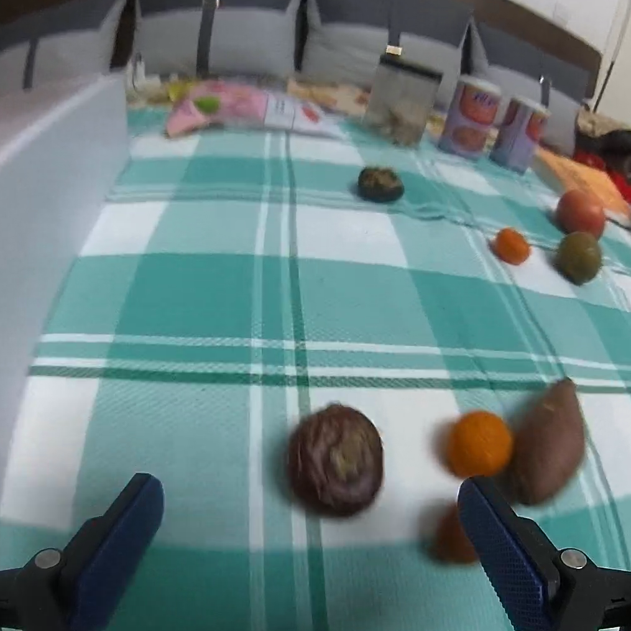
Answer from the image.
Question: In this frame rotated by 180 degrees, is the red apple to the left or right of the dark purple round fruit located at x=336, y=468?
Answer: Left

Question: Which way would you flick the dark purple round fruit located at x=336, y=468, left or right from the camera's view, to shrink its gap to the red apple?
Answer: Right

Question: If the red apple and the brown sweet potato were towed in a line straight toward the camera, would the red apple be in front?
Answer: No

